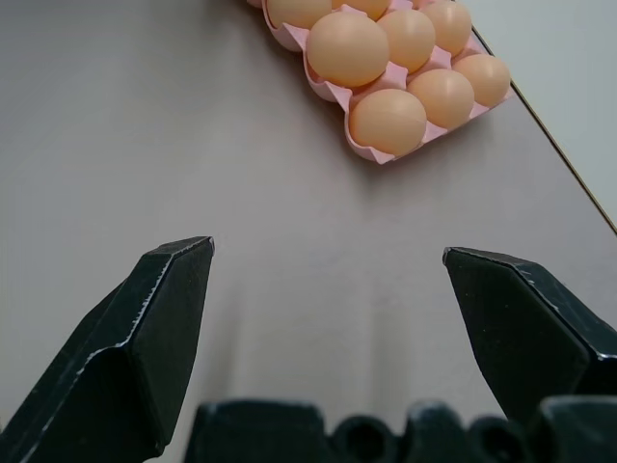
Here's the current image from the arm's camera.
- which nearer the surface at column 219, row 67 or the surface at column 132, row 313: The surface at column 132, row 313
- spatial distance the surface at column 406, row 348 to the carton at column 375, row 155: 10.3cm
